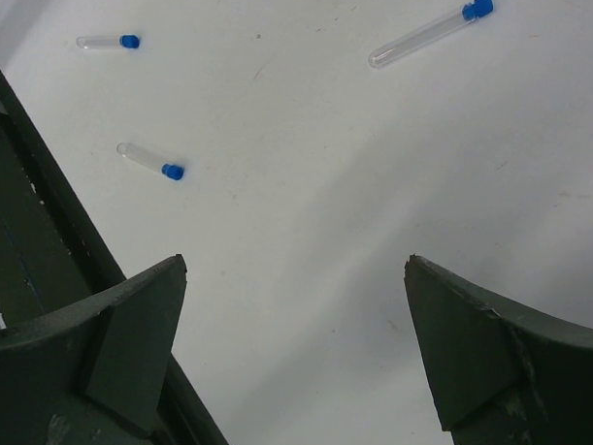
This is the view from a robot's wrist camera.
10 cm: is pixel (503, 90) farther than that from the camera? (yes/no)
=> Yes.
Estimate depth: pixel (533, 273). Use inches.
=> 9.1 in.
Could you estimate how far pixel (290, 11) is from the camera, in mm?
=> 325 mm.
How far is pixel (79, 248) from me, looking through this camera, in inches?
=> 15.8 in.
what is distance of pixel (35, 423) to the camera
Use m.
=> 0.067 m.
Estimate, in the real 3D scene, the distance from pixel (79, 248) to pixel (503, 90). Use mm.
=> 415 mm.
